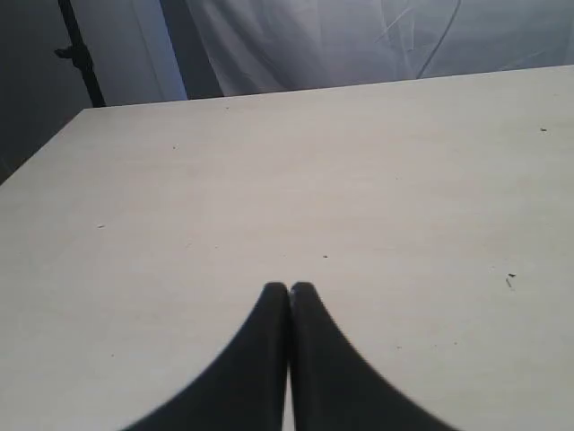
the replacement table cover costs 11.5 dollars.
Operator: Can you tell how far the spot at pixel (76, 49) is from the camera, in inches? Use a full sentence.
Robot: The depth at the spot at pixel (76, 49) is 30.0 in.
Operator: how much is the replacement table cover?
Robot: 11.5 dollars
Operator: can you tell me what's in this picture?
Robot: a bare, pale tabletop with a few small dark marks, a dark gripper at the bottom, and grey sheeting and a dark pole in the background.
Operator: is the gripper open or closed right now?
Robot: closed, or very nearly
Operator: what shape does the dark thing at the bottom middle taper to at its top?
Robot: a forked, two-pronged point
